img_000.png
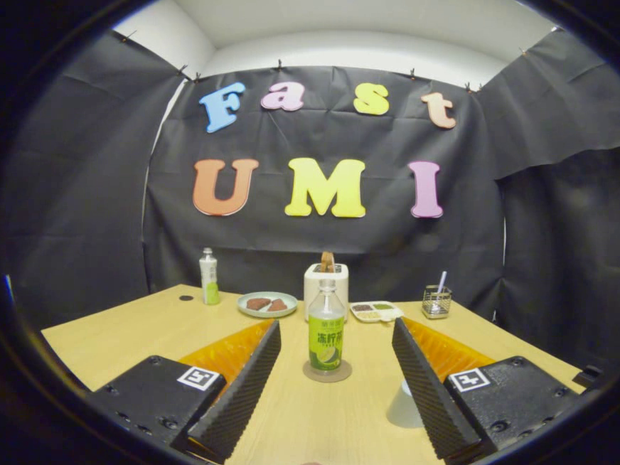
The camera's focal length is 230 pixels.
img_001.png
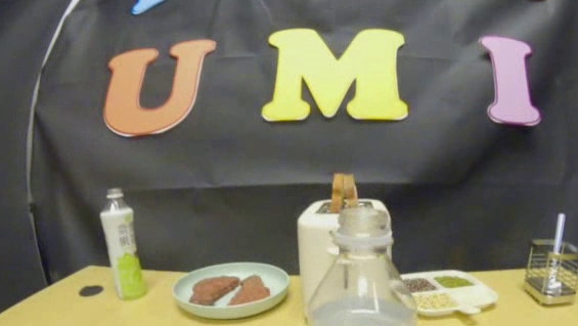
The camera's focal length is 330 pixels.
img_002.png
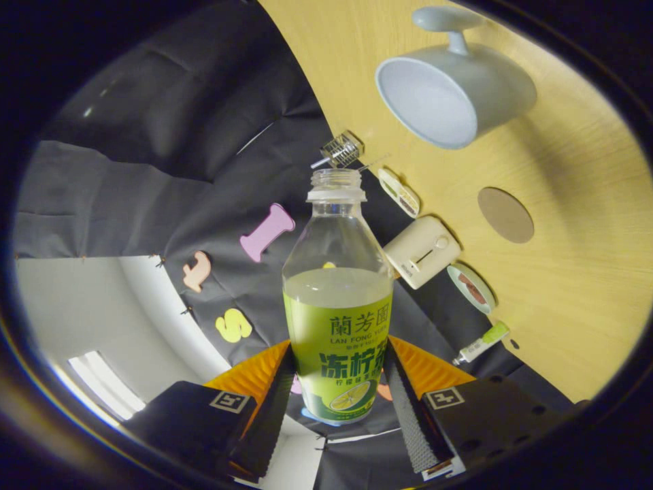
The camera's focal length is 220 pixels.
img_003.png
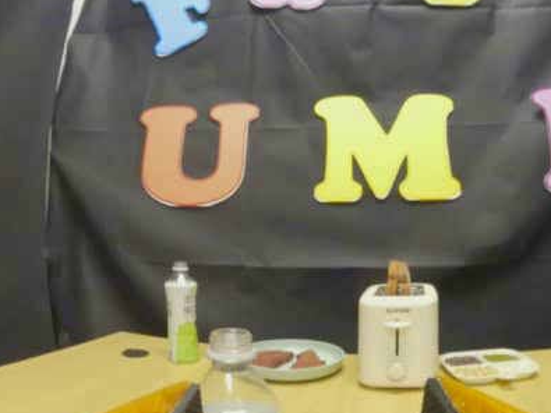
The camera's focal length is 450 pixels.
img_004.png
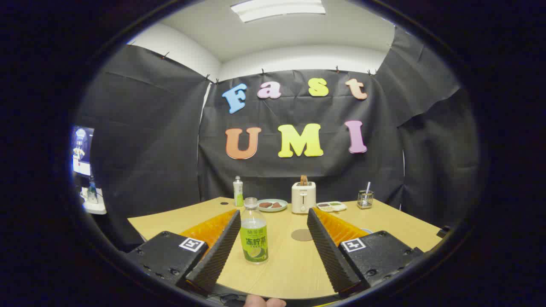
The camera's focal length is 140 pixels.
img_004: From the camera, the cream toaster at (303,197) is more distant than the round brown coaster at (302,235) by 23.1 cm.
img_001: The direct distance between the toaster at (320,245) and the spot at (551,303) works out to 37.5 cm.
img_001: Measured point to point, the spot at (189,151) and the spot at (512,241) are 80.7 cm apart.
